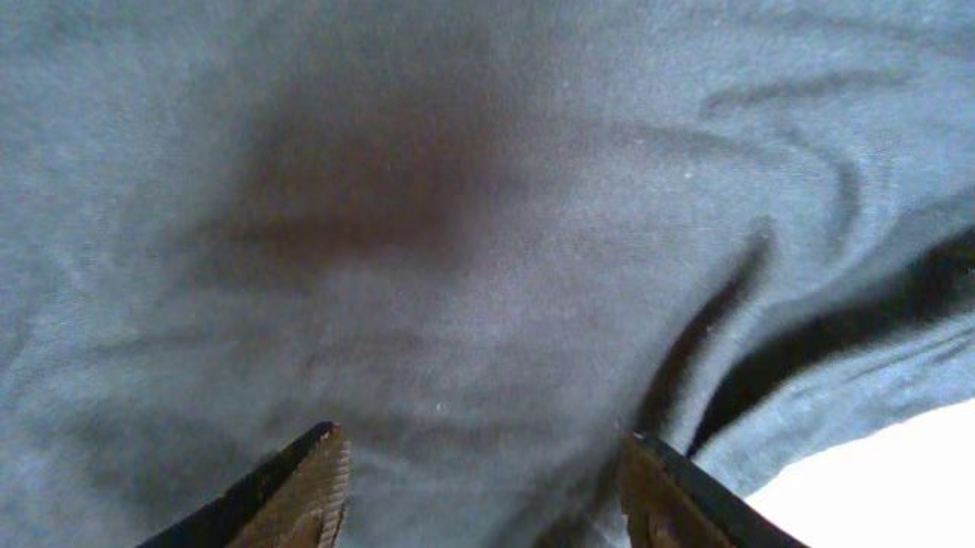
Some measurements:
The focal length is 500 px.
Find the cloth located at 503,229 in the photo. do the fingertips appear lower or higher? The fingertips are lower in the photo.
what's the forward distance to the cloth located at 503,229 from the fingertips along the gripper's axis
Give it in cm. The cloth located at 503,229: 4.6 centimetres.
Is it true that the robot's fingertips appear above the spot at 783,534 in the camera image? Yes.
